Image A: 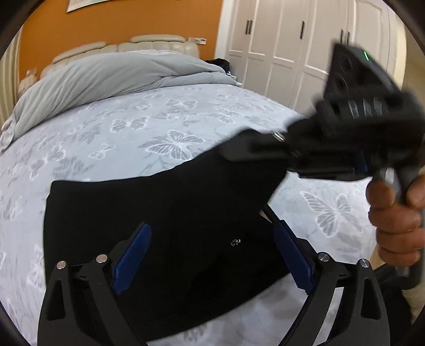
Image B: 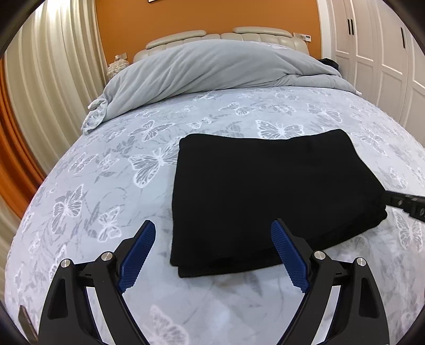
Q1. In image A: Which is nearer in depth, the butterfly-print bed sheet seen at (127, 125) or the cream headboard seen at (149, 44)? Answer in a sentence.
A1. Between the butterfly-print bed sheet seen at (127, 125) and the cream headboard seen at (149, 44), the one closer to the camera is the butterfly-print bed sheet.

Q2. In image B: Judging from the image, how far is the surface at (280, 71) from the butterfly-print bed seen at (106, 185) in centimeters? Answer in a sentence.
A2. A string stretched from the surface at (280, 71) to the butterfly-print bed seen at (106, 185) would measure 87.5 cm.

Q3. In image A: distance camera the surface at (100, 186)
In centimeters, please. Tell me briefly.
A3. The camera depth at the surface at (100, 186) is 22.5 cm.

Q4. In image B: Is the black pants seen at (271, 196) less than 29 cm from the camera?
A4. Yes

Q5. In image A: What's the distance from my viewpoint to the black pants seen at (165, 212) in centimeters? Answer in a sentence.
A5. The camera sees the black pants seen at (165, 212) at a depth of 20.8 cm.

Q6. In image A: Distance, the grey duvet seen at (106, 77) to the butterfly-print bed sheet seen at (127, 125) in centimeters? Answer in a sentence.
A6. The grey duvet seen at (106, 77) and the butterfly-print bed sheet seen at (127, 125) are 47.1 cm apart.

